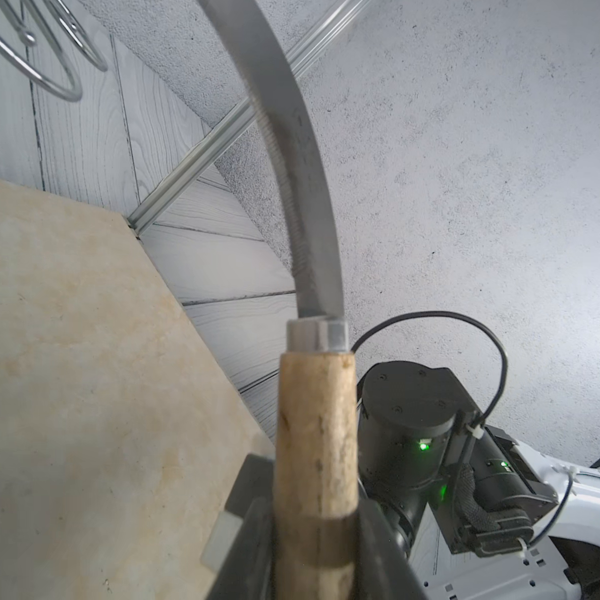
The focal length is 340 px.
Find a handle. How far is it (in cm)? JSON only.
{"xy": [314, 485], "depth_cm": 7.1}
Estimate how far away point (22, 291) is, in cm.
40.1
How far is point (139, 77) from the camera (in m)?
0.528
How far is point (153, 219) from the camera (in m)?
0.719
